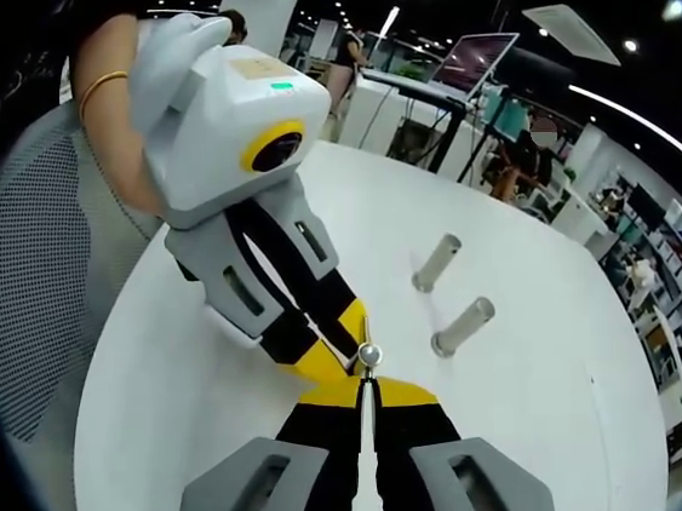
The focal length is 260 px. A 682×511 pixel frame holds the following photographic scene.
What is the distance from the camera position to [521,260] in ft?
1.213

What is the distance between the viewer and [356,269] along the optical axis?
0.251 m

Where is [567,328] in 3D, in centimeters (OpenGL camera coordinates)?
(35.8, -11.4, -27.7)

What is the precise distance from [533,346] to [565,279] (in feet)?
0.958

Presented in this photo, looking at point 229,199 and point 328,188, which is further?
point 328,188

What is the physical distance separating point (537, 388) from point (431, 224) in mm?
263

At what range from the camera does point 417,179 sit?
1.518 ft

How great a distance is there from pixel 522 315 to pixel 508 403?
139 millimetres

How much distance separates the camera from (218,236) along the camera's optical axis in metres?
0.109

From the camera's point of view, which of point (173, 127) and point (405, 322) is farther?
point (405, 322)

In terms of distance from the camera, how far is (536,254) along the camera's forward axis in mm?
411

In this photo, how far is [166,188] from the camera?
0.074 meters

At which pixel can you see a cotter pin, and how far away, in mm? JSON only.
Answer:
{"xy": [370, 355], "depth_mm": 121}

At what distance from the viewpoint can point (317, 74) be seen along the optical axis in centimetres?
319.6

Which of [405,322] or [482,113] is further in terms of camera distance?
[482,113]

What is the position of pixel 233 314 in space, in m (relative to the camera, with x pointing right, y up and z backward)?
(-0.048, -0.026, -0.105)

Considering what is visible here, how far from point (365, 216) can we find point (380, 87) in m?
1.924

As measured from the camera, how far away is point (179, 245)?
0.097 m
